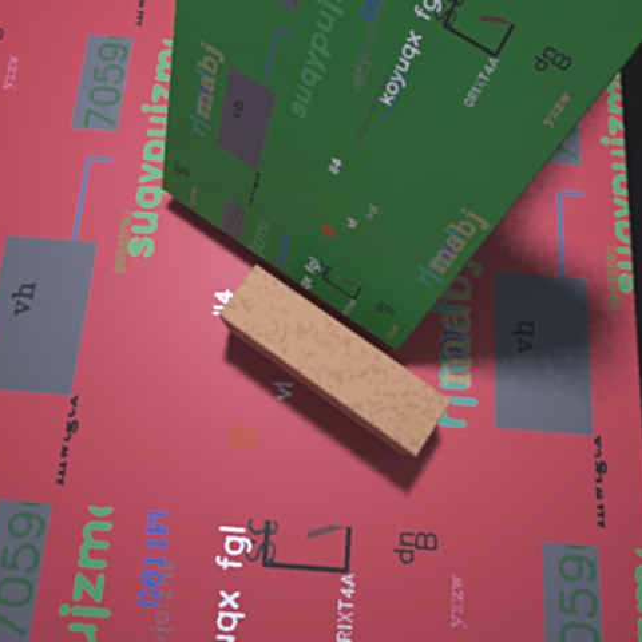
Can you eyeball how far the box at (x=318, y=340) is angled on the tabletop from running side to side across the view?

roughly 35°

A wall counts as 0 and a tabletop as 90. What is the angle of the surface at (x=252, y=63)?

roughly 28°

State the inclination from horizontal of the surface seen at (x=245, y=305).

roughly 0°

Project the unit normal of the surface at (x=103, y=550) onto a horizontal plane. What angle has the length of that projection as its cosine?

roughly 90°

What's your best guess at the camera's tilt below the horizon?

roughly 77°

